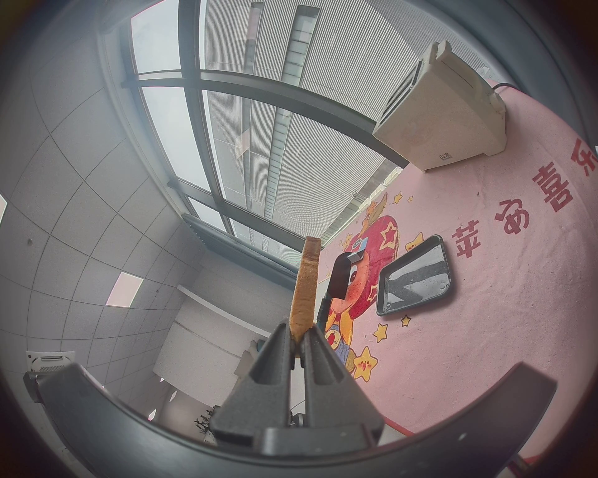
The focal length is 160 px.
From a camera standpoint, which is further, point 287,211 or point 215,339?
point 215,339

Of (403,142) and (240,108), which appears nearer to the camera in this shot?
(403,142)

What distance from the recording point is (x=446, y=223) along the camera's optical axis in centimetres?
20.8

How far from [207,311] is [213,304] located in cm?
32.3

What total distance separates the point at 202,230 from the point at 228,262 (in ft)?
5.59

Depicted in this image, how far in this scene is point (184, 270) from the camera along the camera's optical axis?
319.1cm

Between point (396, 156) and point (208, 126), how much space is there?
49.68 inches

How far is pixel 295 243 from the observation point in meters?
1.82

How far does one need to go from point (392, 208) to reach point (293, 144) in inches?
27.04

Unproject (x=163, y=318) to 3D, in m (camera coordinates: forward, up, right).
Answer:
(2.793, -1.860, -3.157)

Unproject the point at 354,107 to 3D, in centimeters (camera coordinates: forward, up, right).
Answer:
(54.3, 55.7, 23.2)

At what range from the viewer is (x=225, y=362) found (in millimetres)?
3258

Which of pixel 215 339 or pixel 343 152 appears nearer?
pixel 343 152

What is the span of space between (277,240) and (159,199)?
181.0 centimetres

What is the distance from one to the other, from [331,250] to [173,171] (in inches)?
90.22

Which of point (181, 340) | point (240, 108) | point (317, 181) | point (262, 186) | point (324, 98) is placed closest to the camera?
point (324, 98)

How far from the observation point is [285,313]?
12.656 ft

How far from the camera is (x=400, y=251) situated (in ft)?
1.01

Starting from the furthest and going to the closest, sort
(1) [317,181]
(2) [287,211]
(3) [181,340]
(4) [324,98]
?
(3) [181,340]
(2) [287,211]
(1) [317,181]
(4) [324,98]

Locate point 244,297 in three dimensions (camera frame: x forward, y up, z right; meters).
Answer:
(3.852, -1.494, -1.390)

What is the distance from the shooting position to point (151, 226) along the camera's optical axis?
182.1cm

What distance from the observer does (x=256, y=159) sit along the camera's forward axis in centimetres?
104.0

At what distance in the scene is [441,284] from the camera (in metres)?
0.17
